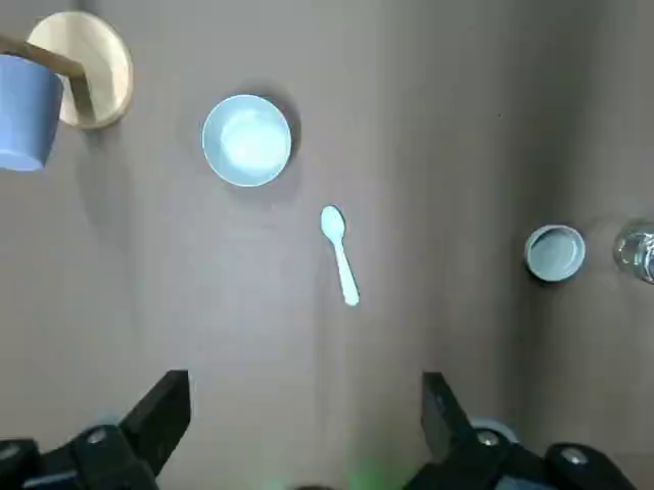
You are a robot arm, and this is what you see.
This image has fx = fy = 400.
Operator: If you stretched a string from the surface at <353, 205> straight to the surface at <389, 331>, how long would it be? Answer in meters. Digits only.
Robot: 0.210
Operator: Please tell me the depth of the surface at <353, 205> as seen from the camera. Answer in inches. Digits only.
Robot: 23.4
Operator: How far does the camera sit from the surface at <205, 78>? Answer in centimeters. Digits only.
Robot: 55.7
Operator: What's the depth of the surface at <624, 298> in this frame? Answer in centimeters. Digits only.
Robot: 61.7
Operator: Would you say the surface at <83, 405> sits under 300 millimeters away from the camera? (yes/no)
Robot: no
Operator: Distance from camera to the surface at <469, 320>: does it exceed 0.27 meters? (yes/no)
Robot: yes
